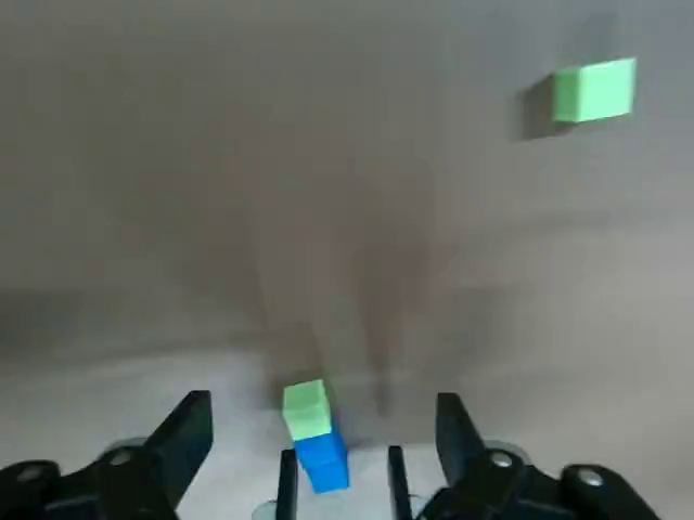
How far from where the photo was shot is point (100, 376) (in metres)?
0.208

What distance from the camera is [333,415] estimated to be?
0.739 ft

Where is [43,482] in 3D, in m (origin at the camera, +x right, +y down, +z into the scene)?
(-0.068, 0.048, 0.093)

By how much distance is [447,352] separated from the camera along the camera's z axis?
217 millimetres

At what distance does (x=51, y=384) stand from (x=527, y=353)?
0.243 m

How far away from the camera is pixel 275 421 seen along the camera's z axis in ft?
0.738

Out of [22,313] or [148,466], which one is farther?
[22,313]

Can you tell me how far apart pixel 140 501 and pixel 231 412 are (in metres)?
0.150

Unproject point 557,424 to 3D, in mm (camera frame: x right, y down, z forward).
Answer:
(119, 91, 239)

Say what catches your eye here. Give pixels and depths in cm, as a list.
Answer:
- green cube [592, 90]: 16.4 cm

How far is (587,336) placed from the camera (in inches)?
8.64

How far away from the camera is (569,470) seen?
0.310ft

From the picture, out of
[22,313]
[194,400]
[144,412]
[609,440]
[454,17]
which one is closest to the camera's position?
[194,400]

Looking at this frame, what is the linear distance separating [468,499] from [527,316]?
15.2 cm

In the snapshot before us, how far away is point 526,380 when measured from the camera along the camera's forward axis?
0.743 feet

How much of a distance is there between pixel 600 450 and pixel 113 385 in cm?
27.6

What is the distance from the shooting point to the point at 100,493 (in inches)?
3.34

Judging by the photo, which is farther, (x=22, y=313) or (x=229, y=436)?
(x=229, y=436)
